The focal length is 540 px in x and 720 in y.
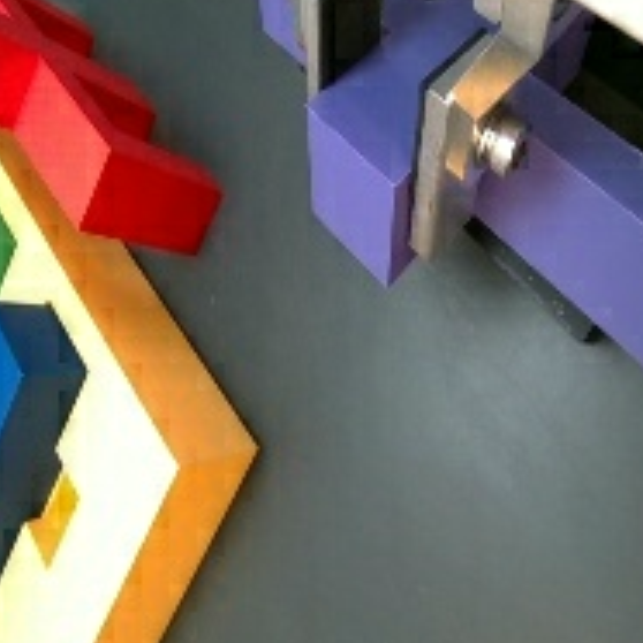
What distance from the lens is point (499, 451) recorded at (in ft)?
0.664

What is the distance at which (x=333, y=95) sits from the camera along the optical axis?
0.148 metres

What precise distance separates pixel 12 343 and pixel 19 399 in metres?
0.017

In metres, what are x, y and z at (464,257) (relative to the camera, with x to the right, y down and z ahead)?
(0.057, -0.019, 0.211)

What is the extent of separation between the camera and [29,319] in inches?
9.50

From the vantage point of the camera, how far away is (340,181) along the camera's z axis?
0.150 meters

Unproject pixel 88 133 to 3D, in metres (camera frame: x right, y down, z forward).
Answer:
(-0.096, -0.059, 0.226)

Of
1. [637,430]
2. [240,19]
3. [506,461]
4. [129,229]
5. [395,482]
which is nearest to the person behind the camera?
[637,430]

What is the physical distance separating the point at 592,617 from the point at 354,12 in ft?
0.554

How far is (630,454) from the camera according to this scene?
180 millimetres

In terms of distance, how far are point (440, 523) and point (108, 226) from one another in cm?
16.7

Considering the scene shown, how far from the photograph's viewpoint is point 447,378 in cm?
21.4

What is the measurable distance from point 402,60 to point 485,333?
0.293ft

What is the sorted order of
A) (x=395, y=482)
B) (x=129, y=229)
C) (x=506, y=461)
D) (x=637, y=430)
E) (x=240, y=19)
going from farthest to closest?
1. (x=240, y=19)
2. (x=129, y=229)
3. (x=395, y=482)
4. (x=506, y=461)
5. (x=637, y=430)

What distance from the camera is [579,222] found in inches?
5.52

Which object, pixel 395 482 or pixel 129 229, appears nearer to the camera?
pixel 395 482

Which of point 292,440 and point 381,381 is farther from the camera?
point 292,440

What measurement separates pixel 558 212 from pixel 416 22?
0.062 meters

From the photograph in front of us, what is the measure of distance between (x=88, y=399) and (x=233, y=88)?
0.132 metres

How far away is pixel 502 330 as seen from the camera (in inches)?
7.99

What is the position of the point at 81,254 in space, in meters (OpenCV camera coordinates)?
(-0.118, -0.025, 0.271)

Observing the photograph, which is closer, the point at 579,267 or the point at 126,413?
the point at 579,267

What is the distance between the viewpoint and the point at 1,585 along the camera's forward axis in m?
0.266
